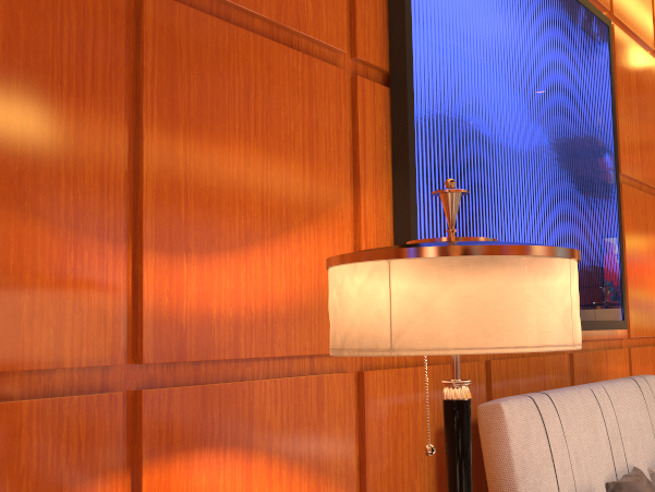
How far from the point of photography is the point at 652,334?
15.9 feet

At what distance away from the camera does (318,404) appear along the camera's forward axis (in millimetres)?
2375

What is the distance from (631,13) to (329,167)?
3.12m

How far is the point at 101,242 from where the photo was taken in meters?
1.84

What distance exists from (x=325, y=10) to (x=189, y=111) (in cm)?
63

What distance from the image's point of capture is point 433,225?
2824 millimetres

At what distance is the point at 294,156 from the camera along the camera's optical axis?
2.36 m

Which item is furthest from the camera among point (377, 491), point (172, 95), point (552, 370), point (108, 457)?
point (552, 370)

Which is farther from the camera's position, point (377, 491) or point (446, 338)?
point (377, 491)

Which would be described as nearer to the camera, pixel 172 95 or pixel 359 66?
pixel 172 95

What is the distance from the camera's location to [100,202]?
1.84 m

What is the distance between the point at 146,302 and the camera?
6.30 ft

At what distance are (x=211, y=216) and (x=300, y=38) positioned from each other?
611mm

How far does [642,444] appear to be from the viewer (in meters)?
3.55

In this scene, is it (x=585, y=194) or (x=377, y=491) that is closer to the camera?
(x=377, y=491)

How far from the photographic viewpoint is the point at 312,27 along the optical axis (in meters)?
2.46

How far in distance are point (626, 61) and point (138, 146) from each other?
3.51 metres

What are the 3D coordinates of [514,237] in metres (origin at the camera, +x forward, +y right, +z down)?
(3.32, 0.65, -0.03)

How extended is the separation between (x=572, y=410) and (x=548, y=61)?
4.64 feet

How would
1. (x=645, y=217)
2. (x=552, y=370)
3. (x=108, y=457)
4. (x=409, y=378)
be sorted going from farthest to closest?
(x=645, y=217), (x=552, y=370), (x=409, y=378), (x=108, y=457)

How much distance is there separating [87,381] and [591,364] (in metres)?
2.73

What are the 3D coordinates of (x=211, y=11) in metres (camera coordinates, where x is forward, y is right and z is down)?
(2.18, -0.26, -0.52)

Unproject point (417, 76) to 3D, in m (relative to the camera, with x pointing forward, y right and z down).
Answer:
(2.81, 0.27, -0.50)
